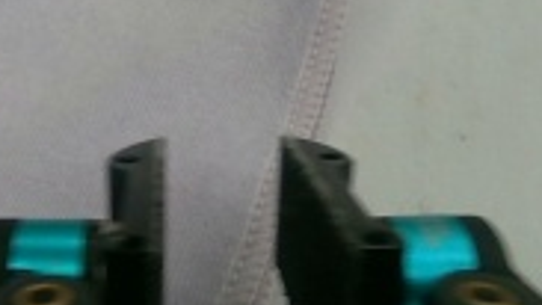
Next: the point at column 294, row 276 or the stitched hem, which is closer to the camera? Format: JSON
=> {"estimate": "point at column 294, row 276"}
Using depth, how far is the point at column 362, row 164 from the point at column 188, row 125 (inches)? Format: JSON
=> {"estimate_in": 1.5}
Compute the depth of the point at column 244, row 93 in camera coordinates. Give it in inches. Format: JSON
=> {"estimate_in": 5.2}
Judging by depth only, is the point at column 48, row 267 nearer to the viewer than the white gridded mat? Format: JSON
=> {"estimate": null}
